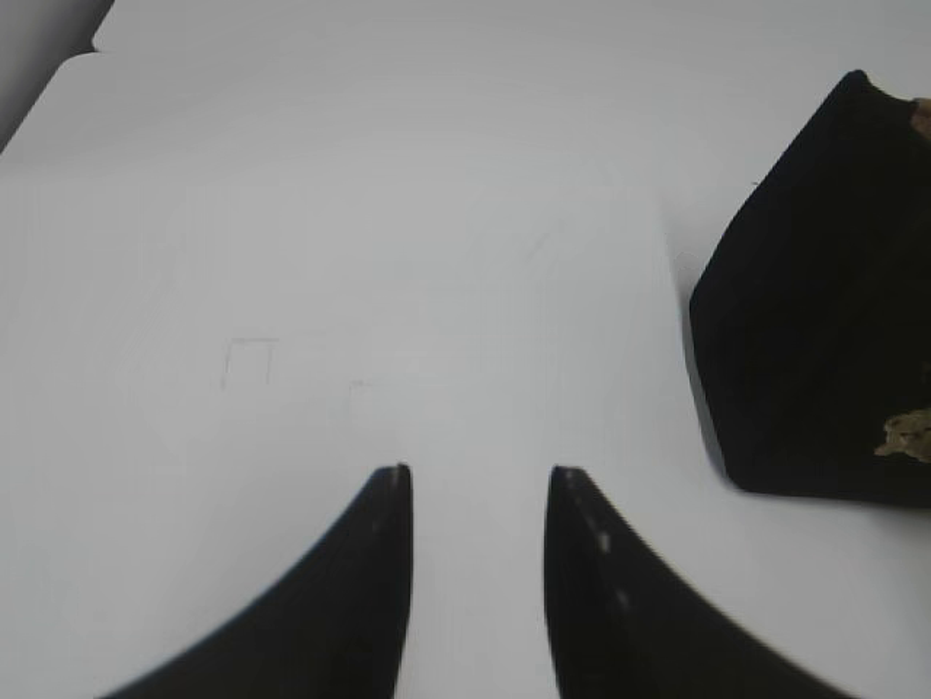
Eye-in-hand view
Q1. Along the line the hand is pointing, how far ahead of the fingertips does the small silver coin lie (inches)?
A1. Not in view.

